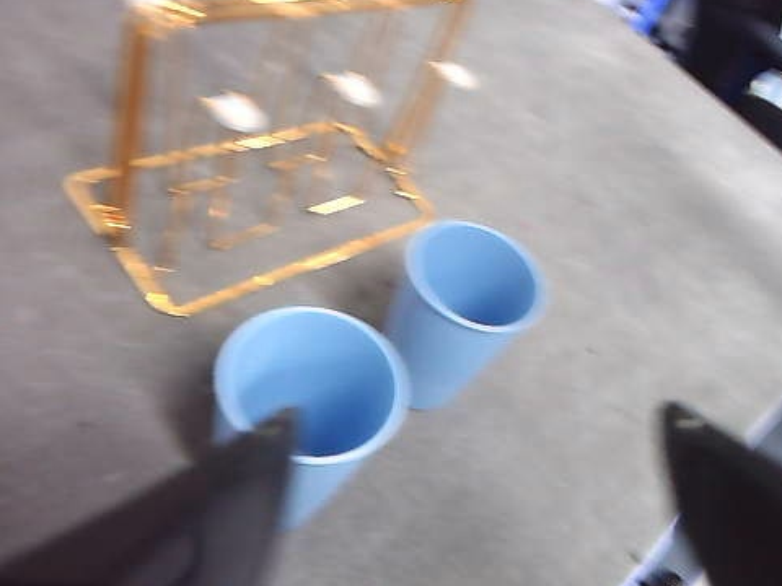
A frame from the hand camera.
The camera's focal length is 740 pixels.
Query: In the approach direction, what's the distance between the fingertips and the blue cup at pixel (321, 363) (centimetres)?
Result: 23.1 centimetres
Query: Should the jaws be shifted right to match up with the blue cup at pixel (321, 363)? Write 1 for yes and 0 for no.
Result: 0
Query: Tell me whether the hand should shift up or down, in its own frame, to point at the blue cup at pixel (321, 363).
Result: down
